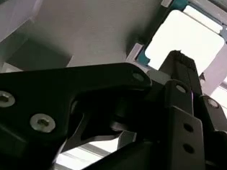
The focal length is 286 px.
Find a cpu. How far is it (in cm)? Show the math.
Pixel: (188, 36)
Edges: (156, 32), (208, 65)
Size in the image = sqrt((208 - 156)**2 + (65 - 32)**2) = 62 px
Actual size ~ 4.3 cm
Depth = focal length * actual size / size in the image = 286 * 4.3 / 62 = 19.8 cm
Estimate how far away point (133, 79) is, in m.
0.111
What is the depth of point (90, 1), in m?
0.190
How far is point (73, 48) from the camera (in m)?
0.207
